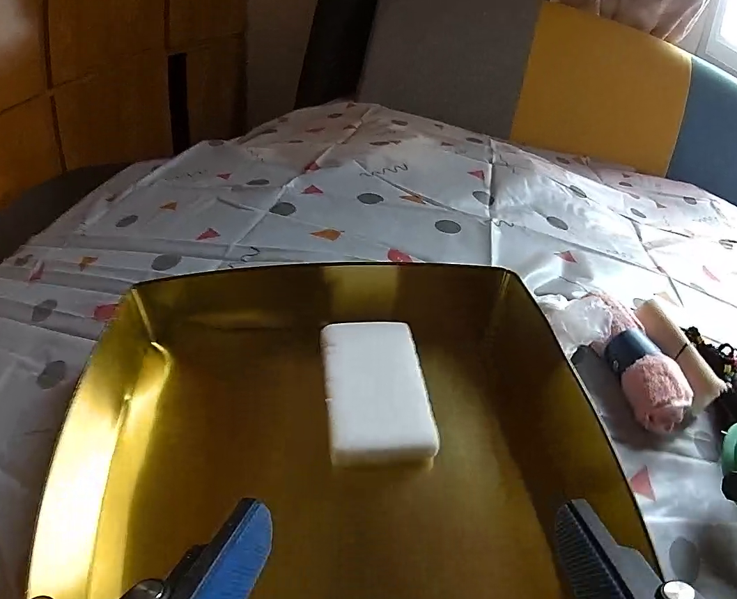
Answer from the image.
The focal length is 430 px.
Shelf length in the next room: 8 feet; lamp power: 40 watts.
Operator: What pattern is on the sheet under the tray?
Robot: Scattered dots, triangles and squiggles
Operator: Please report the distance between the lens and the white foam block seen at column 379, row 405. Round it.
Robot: 0.23 m.
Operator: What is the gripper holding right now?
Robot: Nothing
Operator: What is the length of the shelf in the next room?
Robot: The shelf in the next room is 8 feet long.
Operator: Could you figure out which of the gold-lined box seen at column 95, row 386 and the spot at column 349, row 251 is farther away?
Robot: The spot at column 349, row 251.
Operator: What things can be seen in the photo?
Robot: Gold tray, white block, patterned sheet, rolled pink cloth, rolled cream item, gripper fingers
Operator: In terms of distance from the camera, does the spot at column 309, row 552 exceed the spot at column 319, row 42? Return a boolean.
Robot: False
